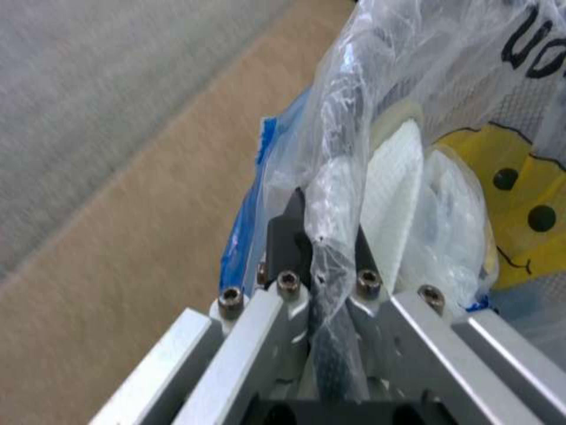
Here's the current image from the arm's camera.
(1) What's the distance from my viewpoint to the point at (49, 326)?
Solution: 0.349 meters
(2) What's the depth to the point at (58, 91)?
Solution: 0.528 meters
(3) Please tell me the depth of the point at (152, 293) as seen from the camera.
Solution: 0.391 meters
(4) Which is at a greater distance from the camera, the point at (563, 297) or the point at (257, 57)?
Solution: The point at (257, 57)
